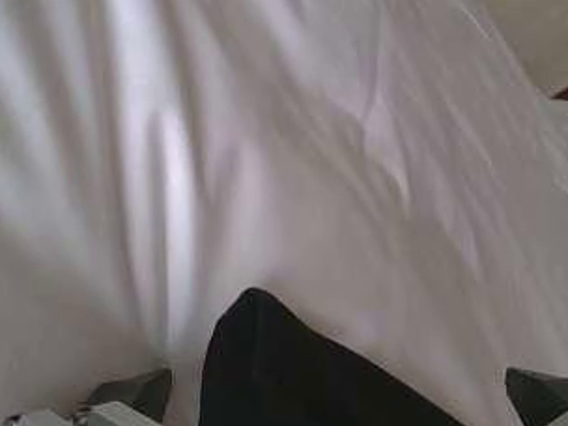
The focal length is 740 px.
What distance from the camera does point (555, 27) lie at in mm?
3473

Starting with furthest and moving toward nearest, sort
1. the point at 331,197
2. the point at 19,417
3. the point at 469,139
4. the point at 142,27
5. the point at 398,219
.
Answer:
the point at 469,139
the point at 398,219
the point at 331,197
the point at 142,27
the point at 19,417

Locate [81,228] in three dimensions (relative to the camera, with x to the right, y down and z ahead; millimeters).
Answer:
(-49, 4, 180)

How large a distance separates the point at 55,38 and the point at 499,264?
34.1cm

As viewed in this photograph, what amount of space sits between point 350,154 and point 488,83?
0.580 meters

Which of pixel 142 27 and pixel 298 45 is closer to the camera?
pixel 142 27

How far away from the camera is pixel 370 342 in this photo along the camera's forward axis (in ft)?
0.808

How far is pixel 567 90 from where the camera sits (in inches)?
141.18

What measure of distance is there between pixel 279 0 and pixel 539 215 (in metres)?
0.353

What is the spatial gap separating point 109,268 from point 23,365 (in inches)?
1.48

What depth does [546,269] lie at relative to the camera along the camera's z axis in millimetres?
553

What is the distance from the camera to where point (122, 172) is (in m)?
0.201

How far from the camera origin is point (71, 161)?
18.9cm

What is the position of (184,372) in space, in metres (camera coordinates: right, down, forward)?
(-0.026, 0.041, 0.190)

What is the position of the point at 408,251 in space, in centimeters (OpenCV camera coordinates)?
(5.2, 1.6, 30.9)

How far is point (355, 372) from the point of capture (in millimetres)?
230

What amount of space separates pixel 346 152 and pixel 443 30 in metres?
0.499

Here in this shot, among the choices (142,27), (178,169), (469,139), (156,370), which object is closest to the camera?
(156,370)

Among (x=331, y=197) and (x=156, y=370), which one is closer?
(x=156, y=370)

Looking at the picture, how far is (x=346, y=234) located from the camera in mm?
267

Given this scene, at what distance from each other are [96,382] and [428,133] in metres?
0.315

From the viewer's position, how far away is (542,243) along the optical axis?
0.579 meters

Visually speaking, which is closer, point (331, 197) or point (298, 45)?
point (331, 197)
